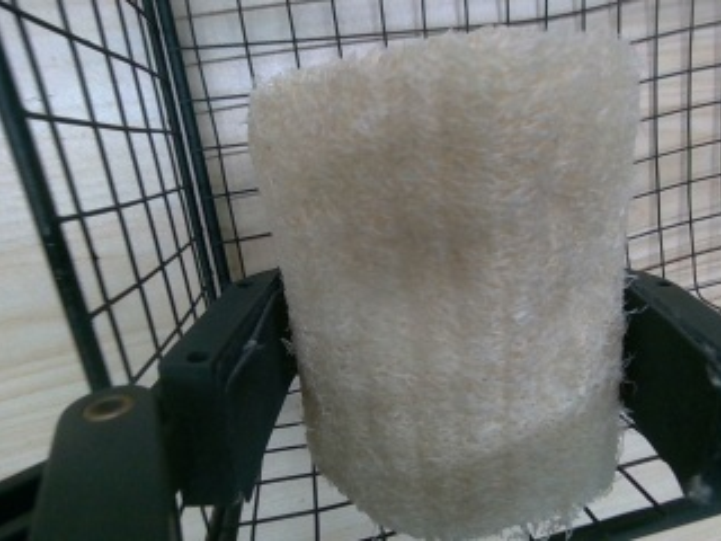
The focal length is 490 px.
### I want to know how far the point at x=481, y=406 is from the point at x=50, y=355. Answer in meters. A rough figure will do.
0.14m

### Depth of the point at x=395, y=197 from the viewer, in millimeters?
62mm

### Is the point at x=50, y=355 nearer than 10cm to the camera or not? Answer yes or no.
no

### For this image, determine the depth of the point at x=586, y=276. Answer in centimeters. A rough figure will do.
7cm

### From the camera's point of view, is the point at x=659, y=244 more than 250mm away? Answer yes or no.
no

